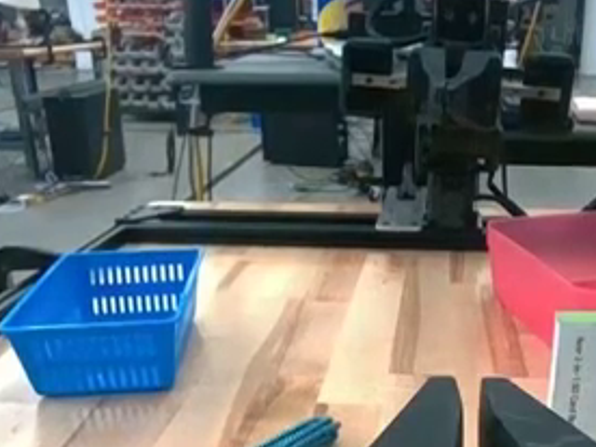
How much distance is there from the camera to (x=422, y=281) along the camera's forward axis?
0.741m

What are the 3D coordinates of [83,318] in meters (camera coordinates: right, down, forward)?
(-0.207, 0.095, 0.718)

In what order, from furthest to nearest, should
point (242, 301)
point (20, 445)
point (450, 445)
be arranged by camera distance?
point (242, 301) > point (20, 445) > point (450, 445)

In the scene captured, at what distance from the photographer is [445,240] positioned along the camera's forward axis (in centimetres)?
82.7

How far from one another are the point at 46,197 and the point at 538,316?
3.288 meters

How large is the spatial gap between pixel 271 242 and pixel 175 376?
33.3cm

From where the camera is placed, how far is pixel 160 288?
71.9 cm

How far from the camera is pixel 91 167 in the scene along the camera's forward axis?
4124 mm

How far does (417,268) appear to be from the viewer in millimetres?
777

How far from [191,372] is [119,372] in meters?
0.059

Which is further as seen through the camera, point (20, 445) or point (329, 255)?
point (329, 255)

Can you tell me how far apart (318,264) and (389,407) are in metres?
0.312

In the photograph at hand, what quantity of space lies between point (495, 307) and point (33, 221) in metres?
2.894

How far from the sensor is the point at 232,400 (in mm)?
550

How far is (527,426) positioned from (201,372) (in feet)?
1.765

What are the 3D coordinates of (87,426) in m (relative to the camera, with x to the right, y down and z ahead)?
(-0.153, 0.151, 0.533)

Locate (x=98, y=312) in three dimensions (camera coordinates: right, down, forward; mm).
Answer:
(-194, 90, 726)

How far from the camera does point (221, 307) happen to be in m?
0.713

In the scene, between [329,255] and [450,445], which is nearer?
[450,445]

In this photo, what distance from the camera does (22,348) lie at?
56.2cm

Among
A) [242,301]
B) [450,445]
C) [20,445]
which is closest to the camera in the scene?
[450,445]

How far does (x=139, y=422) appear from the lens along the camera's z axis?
1.750ft
